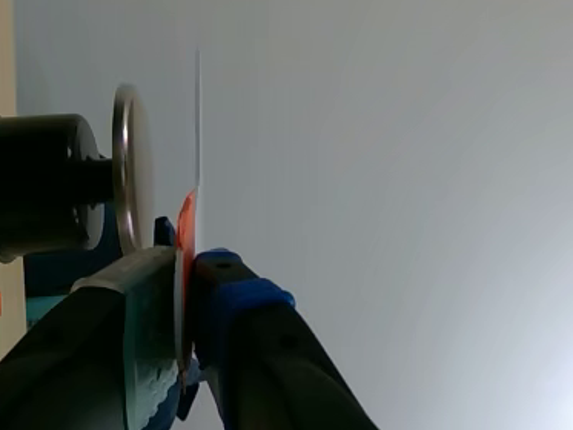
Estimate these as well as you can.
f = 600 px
<question>What's the length of the vector from the black stopper at (37, 188) to pixel (487, 281)? I need it in cm. A rough figure will do. Return JSON.</question>
<answer>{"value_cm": 121}</answer>
<question>Tell me which of the black stopper at (37, 188) and pixel (567, 192) is more distant from the lens. Return JSON.</question>
<answer>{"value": "pixel (567, 192)"}</answer>
<question>Order pixel (487, 281) and pixel (415, 71) by distance to the camera: which is closest? Return JSON.</question>
<answer>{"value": "pixel (415, 71)"}</answer>
<question>So how far away from us is pixel (515, 117) in this picture? I need it in cm. A rough figure will do. Return JSON.</question>
<answer>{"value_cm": 105}</answer>
<question>From where this photo was taken, how far away is pixel (272, 266)? I need it in cm. A rough figure will do. Return JSON.</question>
<answer>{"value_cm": 116}</answer>
